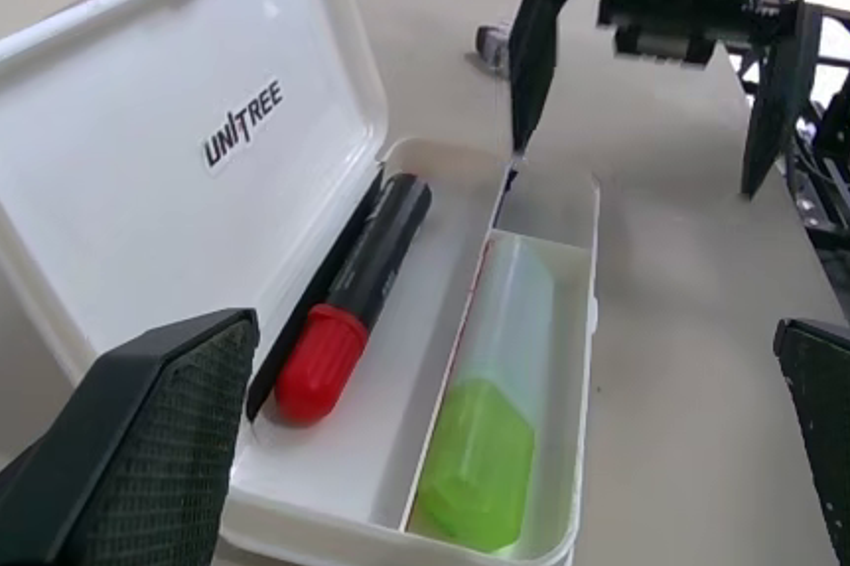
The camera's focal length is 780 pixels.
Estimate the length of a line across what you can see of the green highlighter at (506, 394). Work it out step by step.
Actual span ≈ 2.6 cm
Edge pixels: (450, 382), (543, 402)
Span in the image = √((543 − 450)² + (402 − 382)²) = 95 px
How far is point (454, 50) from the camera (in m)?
0.44
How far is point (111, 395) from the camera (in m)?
0.07
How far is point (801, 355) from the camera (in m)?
0.10
